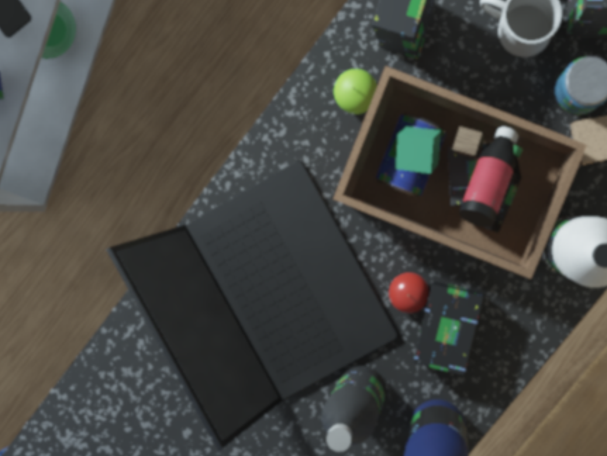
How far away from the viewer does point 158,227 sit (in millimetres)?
2255

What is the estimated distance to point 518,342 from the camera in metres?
1.322

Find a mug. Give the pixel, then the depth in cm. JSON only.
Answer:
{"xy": [526, 19], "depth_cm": 130.9}

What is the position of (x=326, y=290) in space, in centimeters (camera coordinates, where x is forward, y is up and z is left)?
(135.8, -9.8, -3.5)

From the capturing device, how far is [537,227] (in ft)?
4.224

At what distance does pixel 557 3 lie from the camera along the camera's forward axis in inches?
47.24

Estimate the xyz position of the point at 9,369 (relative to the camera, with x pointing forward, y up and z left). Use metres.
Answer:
(2.328, -0.371, 0.767)

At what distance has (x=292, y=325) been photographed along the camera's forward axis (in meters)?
1.366

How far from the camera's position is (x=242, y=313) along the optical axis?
137.9cm

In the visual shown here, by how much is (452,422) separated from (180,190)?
1.208 metres

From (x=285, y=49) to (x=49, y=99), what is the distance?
24.05 inches

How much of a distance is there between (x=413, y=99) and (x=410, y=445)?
0.525 meters

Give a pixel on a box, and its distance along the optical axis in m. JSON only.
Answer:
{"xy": [603, 138], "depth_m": 1.261}

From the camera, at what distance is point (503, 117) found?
1203mm

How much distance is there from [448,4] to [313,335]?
548mm

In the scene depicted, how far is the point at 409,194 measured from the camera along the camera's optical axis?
134.3cm
